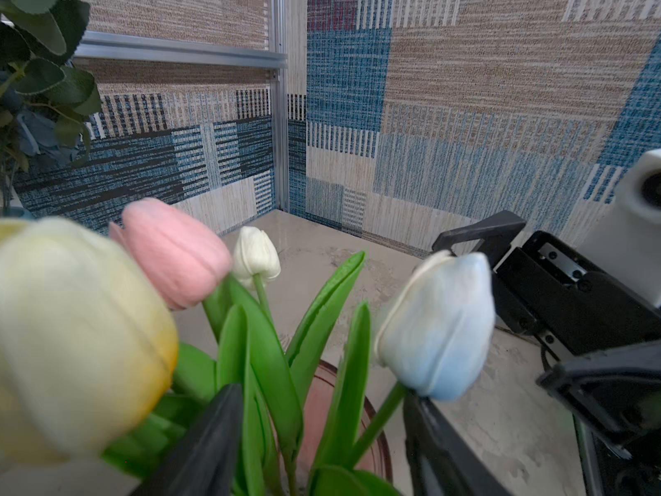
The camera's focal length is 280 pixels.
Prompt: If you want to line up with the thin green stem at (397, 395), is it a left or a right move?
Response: To bring the tool in line with the thin green stem at (397, 395), nudge it right.

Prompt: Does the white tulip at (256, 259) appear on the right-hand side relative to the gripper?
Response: no

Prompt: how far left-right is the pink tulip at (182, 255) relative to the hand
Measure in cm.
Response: Measured sideways from the fingers, the position of the pink tulip at (182, 255) is 5 centimetres left.

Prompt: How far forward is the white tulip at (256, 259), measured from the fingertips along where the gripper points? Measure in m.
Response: Along the tool axis, the white tulip at (256, 259) sits beyond the tool tip by 0.10 metres.

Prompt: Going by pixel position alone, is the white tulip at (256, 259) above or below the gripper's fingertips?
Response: The white tulip at (256, 259) appears above the gripper's fingertips in the image.

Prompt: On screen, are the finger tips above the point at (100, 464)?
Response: Yes.

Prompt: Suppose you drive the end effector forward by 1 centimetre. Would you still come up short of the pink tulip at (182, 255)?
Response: yes

